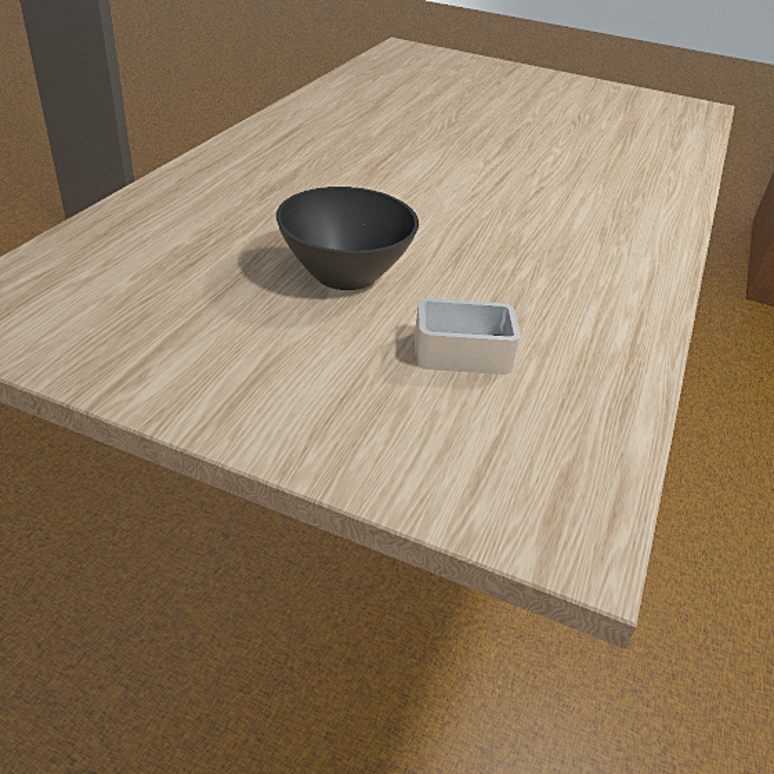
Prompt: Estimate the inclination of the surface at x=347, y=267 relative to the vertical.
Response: 28°.

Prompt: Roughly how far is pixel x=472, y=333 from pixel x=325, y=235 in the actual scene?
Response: 0.213 m.

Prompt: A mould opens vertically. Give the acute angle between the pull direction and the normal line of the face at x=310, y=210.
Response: 64°.

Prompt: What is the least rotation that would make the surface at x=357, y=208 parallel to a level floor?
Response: 64°.

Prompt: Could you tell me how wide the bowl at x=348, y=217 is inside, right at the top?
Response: 0.138 m.

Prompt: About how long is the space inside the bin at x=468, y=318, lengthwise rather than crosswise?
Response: 0.080 m.

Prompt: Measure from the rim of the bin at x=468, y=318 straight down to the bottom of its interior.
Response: 0.033 m.

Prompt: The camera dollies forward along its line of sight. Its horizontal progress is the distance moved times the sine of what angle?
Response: 51°.

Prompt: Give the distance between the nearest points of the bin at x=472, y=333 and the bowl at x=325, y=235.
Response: 0.059 m.

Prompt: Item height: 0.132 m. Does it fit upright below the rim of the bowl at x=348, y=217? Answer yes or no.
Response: No.

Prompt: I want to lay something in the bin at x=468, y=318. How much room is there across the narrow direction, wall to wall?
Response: 0.050 m.

